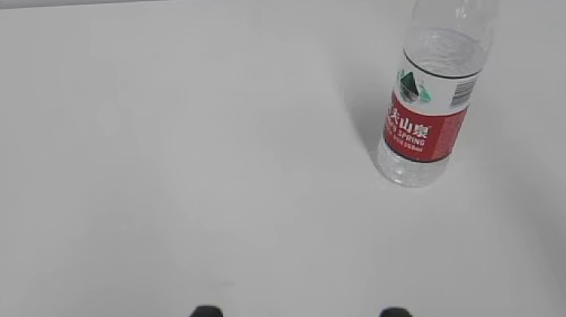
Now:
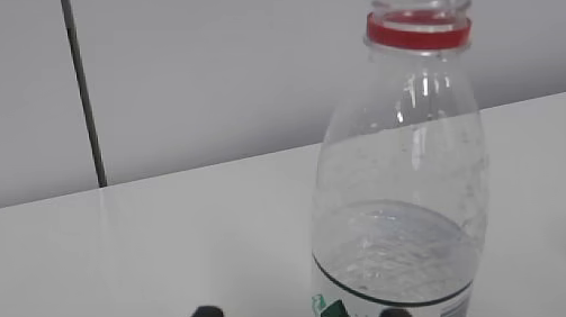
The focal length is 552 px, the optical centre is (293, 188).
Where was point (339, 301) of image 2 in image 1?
[411, 72]
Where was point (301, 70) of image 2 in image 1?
out of view
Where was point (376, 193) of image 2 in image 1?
[440, 23]
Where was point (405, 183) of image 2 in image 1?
[454, 20]
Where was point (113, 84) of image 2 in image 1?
out of view
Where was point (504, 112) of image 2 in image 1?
out of view
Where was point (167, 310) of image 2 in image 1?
[305, 81]
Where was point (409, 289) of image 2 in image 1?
[446, 70]
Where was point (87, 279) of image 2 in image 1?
[257, 55]
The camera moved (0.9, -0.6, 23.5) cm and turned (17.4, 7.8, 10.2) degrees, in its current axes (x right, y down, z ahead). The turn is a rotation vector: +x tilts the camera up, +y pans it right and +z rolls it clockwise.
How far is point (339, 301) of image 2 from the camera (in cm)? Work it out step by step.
In image 1: (411, 72)
Lens distortion: small
Corrected for the turn = (411, 72) rotated by (-17.4, -7.8, -10.2) degrees = (326, 230)
Parallax in y = 230 - 301 = -71 px
Pixels from centre = 230 - 188 = 42 px
Depth = (focal length × move down - pixels from centre × move ahead) / parallax = (552 × (-0.6) - 42 × 23.5) / (-71) = (-331.2 - 987) / (-71) = -1318.2 / (-71) = 18.6 cm
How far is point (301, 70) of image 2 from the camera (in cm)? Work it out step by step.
In image 1: out of view, so can't triangulate
Depth by eye ≈ 56.2 cm
